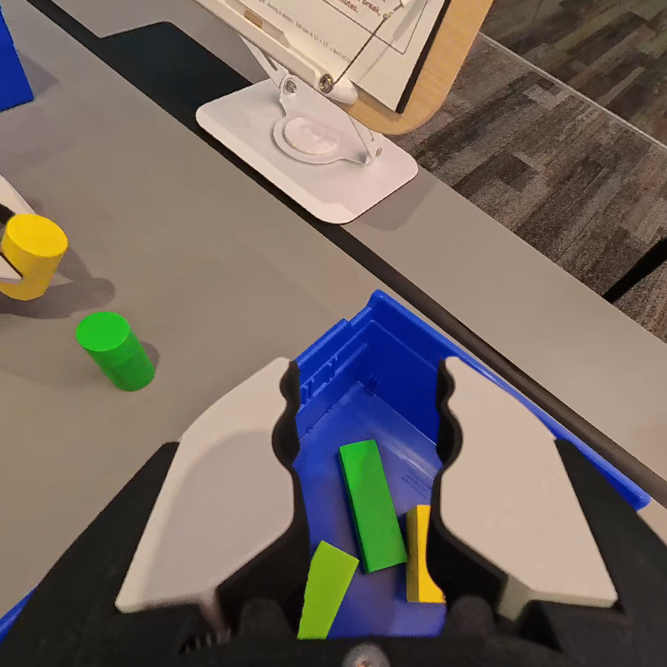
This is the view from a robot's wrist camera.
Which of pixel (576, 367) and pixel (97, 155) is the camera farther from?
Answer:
pixel (97, 155)
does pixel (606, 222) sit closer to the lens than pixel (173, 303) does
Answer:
no
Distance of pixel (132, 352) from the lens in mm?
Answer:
297 millimetres
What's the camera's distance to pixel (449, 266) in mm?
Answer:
441 millimetres
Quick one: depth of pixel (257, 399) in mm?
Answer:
108 millimetres
